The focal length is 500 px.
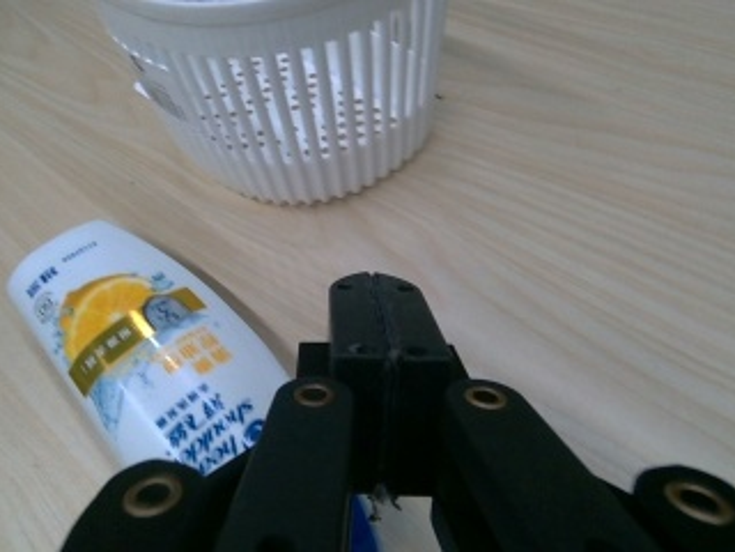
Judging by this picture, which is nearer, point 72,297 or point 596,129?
point 72,297

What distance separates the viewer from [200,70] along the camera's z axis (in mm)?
164

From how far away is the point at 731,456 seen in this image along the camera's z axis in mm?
166

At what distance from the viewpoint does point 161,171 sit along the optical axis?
0.249 meters

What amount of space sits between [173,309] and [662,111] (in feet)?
0.768

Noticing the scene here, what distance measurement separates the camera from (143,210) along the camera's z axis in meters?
0.237

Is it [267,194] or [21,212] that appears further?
[21,212]

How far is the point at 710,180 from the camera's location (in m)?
0.221

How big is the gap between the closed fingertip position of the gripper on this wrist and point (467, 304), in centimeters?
9.5

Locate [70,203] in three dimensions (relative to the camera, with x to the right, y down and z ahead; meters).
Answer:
(-0.153, -0.037, 0.243)

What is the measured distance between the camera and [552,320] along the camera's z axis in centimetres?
19.4

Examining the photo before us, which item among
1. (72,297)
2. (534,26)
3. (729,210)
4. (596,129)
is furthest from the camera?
(534,26)

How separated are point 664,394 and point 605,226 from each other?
0.070m

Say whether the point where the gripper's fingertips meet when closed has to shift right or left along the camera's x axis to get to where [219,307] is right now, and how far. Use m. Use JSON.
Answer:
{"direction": "left", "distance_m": 0.053}

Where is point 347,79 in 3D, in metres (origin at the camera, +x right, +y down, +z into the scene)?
(-0.007, -0.068, 0.172)

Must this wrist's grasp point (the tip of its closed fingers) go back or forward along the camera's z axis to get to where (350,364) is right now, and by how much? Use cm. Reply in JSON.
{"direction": "back", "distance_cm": 3.8}

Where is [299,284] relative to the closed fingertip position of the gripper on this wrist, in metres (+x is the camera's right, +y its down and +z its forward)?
(-0.027, -0.003, 0.096)

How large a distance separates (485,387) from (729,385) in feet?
0.485

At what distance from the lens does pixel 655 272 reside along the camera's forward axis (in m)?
0.201

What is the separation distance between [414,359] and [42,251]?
0.174m

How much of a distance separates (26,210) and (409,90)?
202 mm

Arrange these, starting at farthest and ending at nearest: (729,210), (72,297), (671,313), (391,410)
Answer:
(729,210) → (671,313) → (72,297) → (391,410)

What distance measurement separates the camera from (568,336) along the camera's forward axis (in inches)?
7.47

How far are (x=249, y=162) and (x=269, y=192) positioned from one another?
0.019 meters

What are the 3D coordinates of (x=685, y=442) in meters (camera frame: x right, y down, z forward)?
(0.101, 0.053, 0.169)

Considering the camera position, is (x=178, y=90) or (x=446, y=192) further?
(x=446, y=192)

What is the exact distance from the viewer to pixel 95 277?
6.93 inches
